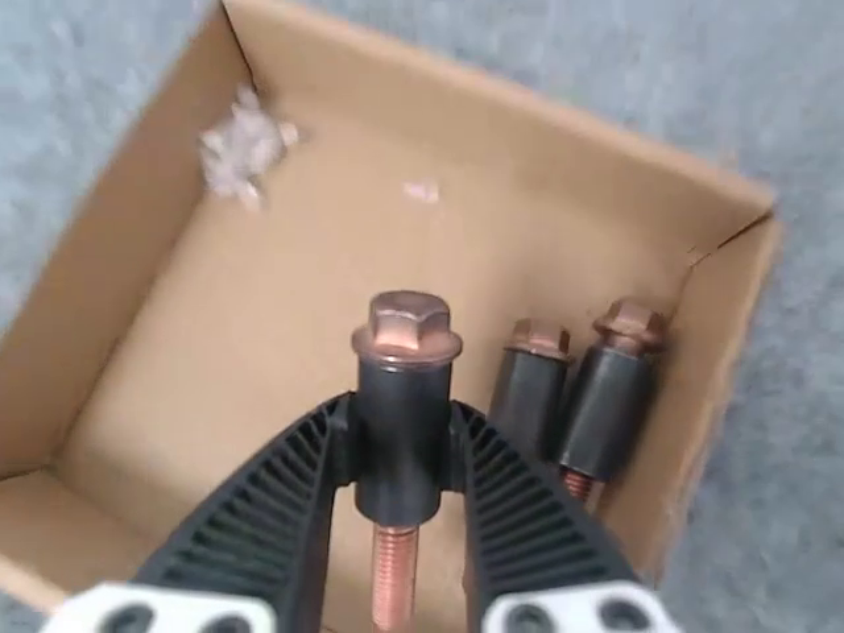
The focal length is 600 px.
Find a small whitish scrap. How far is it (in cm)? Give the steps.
Pixel: (241, 145)
Edges: (214, 193), (267, 113)
Apparent span = sqrt((267 - 214)^2 + (193 - 113)^2) = 96 px
Actual span: about 3.6 cm
Distance = focal length * actual span / apparent span = 600 * 3.6 / 96 = 22.5 cm
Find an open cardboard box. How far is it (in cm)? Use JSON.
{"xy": [119, 251], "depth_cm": 20.4}
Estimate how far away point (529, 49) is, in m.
0.238
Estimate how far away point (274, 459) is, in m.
0.105
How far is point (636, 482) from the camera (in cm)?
17.2
